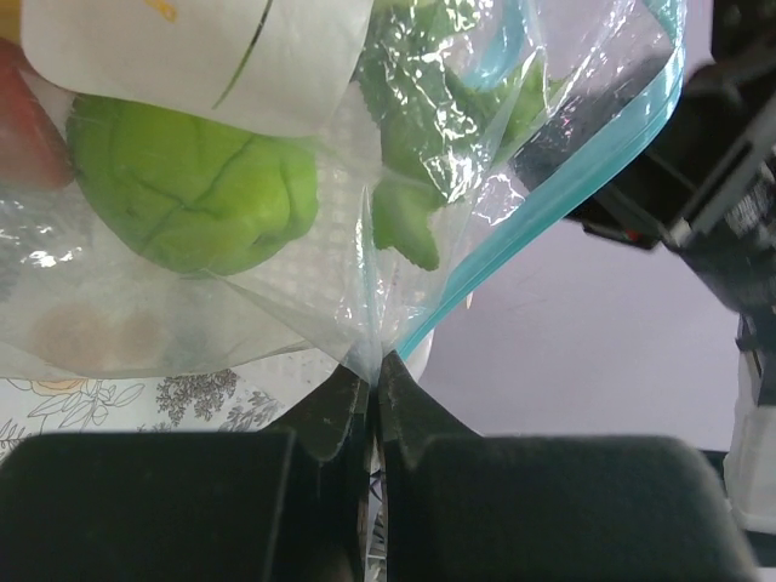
Where does the bag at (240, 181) sit laterally compared with the fingertips? Give it in centimeters.
Left by 3.2 cm
In this wrist-cam shot, is the green apple at (200, 194) on the left or the right side of the fingers?
Left
How far are the gripper fingertips from the red slice? Give it in centimeters.
9.8 cm
How much further along its pointing direction must the tool tip go to reach the level of the green apple at (200, 194)? Give it in centimeters.
0.9 cm
